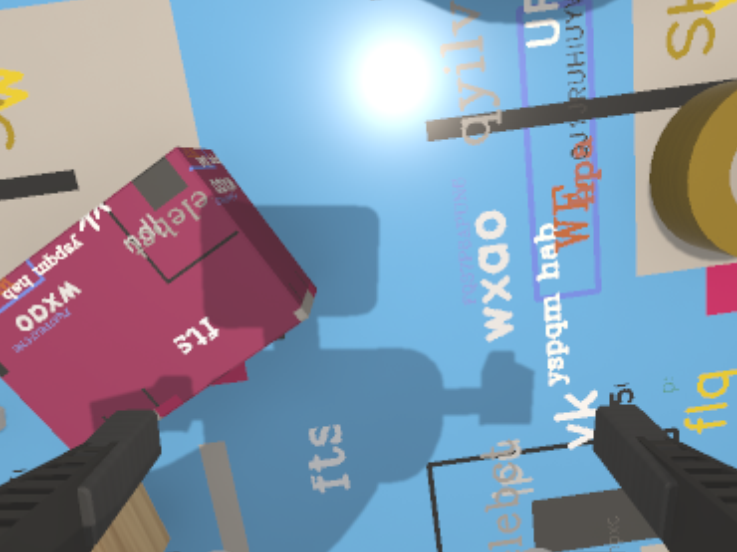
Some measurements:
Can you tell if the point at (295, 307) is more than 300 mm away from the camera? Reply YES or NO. NO.
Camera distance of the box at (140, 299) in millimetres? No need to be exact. 132 mm.
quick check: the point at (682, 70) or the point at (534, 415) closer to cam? Pretty sure it's the point at (682, 70).
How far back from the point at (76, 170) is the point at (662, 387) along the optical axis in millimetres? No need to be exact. My estimate is 26 mm.
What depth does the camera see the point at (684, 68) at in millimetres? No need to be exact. It's 150 mm away.
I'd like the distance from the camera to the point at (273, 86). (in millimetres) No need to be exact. It's roughly 149 mm from the lens.
